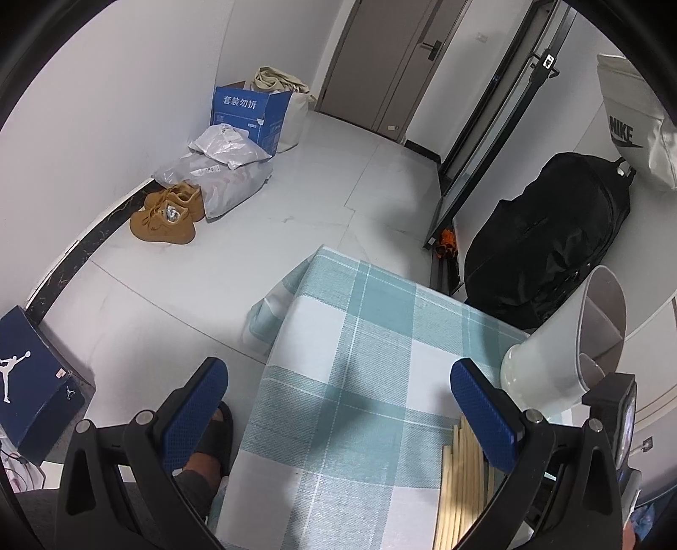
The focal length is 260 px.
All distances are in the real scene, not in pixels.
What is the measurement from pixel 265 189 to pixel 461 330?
0.990m

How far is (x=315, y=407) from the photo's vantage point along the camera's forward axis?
18.4cm

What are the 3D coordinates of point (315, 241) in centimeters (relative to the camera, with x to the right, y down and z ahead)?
(-8.2, -17.0, 92.6)

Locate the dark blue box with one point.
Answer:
[24, 372]

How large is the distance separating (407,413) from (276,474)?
121 millimetres

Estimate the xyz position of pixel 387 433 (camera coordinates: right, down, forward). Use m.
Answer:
(0.040, 0.118, 0.187)

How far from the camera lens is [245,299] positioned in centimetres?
70.0

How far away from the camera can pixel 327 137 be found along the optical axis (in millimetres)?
1620

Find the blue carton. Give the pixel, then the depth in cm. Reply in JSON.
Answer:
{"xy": [250, 116], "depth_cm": 88.3}

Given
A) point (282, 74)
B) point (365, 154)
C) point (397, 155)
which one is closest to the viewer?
point (282, 74)

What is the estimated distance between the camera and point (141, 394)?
1.471 ft

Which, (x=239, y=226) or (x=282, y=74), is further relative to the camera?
(x=282, y=74)

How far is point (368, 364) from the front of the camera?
0.222 m

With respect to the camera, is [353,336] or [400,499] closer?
[400,499]

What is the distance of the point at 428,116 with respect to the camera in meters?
1.816

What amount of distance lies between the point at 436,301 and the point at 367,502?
0.233 meters

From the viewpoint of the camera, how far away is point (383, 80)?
5.503 ft

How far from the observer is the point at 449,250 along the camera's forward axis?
1.051 metres

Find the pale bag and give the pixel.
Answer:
(635, 123)

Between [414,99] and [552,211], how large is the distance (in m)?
2.035
